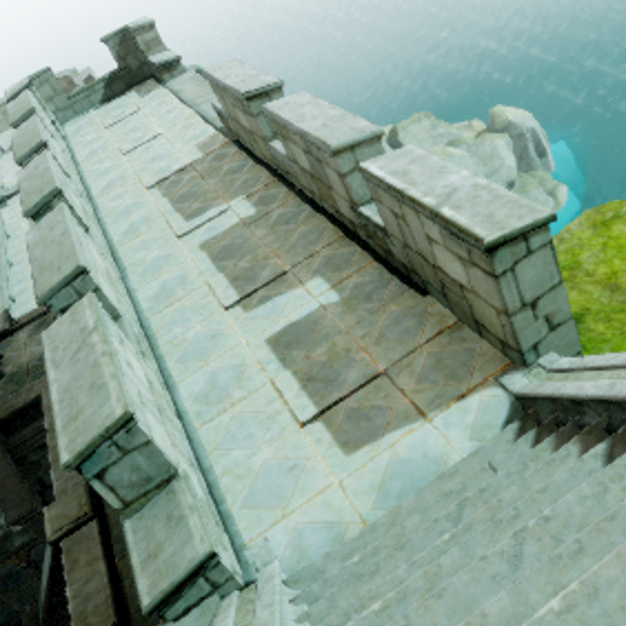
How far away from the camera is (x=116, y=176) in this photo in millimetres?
14281

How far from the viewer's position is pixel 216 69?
11.9 meters

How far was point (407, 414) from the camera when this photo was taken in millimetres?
6134

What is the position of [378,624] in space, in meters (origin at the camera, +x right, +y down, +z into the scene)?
(0.34, 1.57, 3.54)

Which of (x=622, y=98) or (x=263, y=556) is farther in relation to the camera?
(x=622, y=98)

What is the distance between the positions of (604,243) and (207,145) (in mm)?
8263

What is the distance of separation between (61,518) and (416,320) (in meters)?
9.21

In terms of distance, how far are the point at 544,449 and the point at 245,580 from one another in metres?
2.53

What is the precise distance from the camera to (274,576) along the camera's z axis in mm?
5055

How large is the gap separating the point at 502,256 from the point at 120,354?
11.5 feet

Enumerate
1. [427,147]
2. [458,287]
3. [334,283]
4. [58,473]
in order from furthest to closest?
[427,147] > [58,473] > [334,283] > [458,287]

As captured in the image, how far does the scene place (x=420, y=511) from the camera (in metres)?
4.80

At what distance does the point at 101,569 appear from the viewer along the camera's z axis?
40.1 ft

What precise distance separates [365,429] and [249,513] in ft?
3.95

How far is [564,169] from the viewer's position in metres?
49.0

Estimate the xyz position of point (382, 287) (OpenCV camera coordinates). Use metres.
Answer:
(0.80, -0.28, 7.74)

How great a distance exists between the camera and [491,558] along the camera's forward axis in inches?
128

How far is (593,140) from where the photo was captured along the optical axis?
55628 mm

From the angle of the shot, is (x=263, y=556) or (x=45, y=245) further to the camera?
(x=45, y=245)

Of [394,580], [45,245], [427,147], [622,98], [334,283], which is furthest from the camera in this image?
[622,98]

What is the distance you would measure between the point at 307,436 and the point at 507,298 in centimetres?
224

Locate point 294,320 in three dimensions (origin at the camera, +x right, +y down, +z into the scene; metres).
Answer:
(-0.17, 0.09, 7.95)

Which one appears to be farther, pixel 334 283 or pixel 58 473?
pixel 58 473
